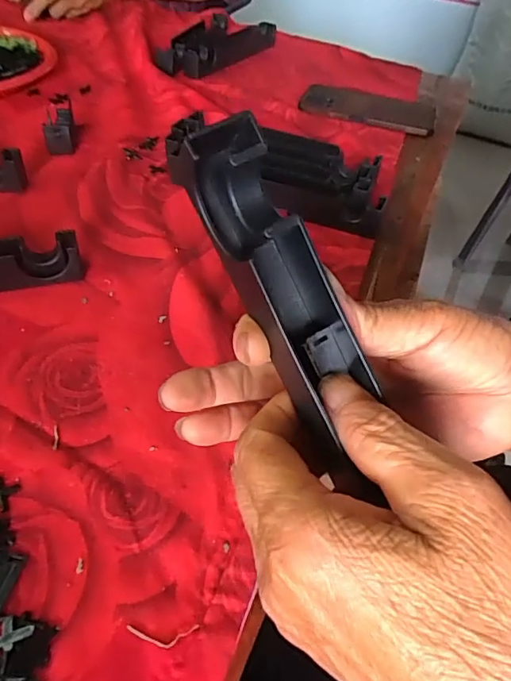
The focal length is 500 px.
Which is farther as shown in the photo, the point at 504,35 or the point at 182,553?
the point at 504,35

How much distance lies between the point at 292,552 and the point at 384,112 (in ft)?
1.95

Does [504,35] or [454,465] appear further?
[504,35]

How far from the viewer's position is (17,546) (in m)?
0.24

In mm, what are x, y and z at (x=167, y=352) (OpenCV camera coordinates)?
(-58, 8, 334)

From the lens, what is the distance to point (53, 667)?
209 mm

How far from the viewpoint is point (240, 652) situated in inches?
8.67

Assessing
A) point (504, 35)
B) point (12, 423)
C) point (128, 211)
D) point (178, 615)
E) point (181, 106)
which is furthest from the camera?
point (504, 35)

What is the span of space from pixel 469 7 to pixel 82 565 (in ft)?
6.75

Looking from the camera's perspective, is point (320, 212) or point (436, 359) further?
point (320, 212)

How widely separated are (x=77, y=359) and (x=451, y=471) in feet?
0.82

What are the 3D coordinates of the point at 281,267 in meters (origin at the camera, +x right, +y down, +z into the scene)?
(0.010, -0.028, 0.194)

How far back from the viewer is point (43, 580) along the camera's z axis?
0.766 feet

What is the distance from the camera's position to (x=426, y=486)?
0.14 meters

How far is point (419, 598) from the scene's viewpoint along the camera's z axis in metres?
0.13

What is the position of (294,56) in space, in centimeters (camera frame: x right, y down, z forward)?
(5.7, -40.8, 72.6)

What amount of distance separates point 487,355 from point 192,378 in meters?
0.12

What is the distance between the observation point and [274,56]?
0.71m

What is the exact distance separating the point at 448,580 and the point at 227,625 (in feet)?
0.43

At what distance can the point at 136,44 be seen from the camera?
0.67 m

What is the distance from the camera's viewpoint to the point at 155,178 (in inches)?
18.63

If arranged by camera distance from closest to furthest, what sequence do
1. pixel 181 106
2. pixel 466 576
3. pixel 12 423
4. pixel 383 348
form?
pixel 466 576 → pixel 383 348 → pixel 12 423 → pixel 181 106

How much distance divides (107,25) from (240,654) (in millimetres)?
823
